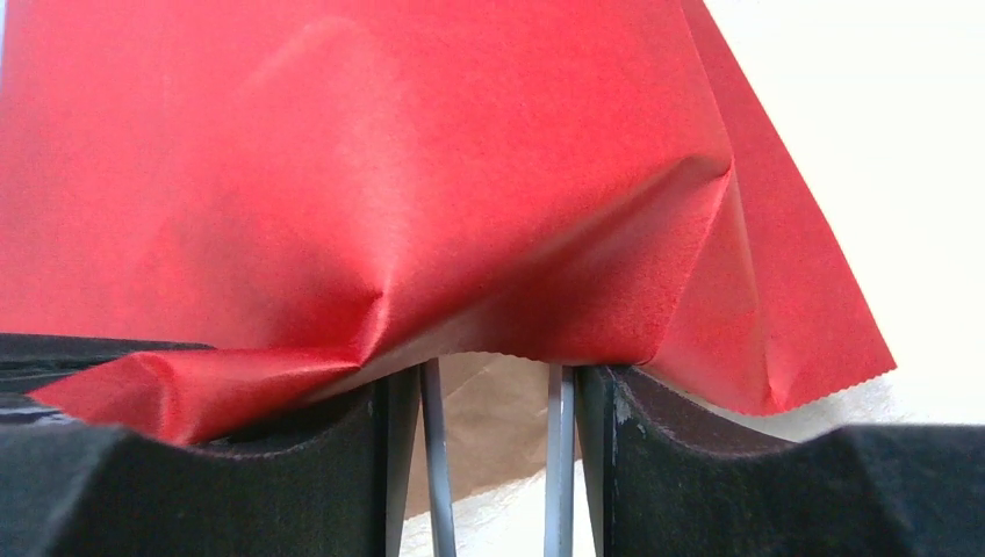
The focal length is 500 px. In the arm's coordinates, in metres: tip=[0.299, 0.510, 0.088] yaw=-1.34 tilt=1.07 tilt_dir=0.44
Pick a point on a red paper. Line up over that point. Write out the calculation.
Red paper: at (343, 188)
Spot straight below the gripper: (496, 338)
Error right in the picture: about 0.005 m, ignoring height (the point only appears left of the landing spot because of the viewpoint)
Error up in the picture: about 0.021 m
Picture right, in the arm's axes = (cos(yaw), sin(yaw)) = (cos(-1.34), sin(-1.34)) = (0.229, -0.973)
Picture up, in the arm's axes = (-sin(yaw), cos(yaw)) = (0.973, 0.229)
Move = error right * picture right + error up * picture up = 0.005 * (0.229, -0.973) + 0.021 * (0.973, 0.229) = (0.022, 0.000) m
New position = tip + move = (0.299, 0.510) + (0.022, 0.000) = (0.321, 0.510) m
Distance to move = sqrt(0.022^2 + 0.000^2) = 0.022 m
Lined up before moving (within 0.02 m)? 0.022 >= 0.02, so no
